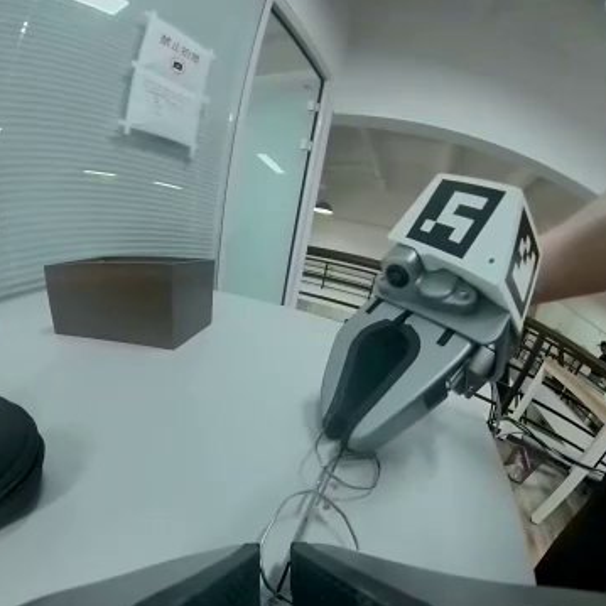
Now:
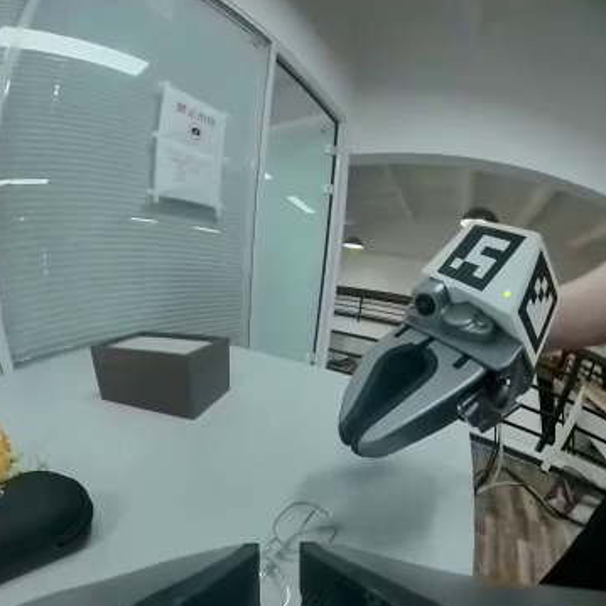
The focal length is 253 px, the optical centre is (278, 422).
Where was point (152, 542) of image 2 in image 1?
[137, 493]
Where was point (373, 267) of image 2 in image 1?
[342, 234]
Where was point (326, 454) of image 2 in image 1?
hidden
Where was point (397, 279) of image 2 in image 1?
[365, 246]
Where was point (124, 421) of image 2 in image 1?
[84, 353]
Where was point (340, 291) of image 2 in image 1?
[310, 251]
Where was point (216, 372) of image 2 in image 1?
[200, 295]
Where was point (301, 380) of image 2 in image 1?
[283, 323]
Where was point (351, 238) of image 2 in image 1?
[322, 203]
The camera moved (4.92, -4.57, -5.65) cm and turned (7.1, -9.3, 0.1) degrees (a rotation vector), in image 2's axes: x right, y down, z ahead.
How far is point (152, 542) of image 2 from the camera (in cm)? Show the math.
Match in image 1: (137, 493)
Lens distortion: too large to triangulate
Depth by eye ≈ 19.1 cm
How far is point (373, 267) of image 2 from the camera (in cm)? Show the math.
Match in image 1: (342, 234)
Lens distortion: too large to triangulate
Depth by eye ≈ 318.7 cm
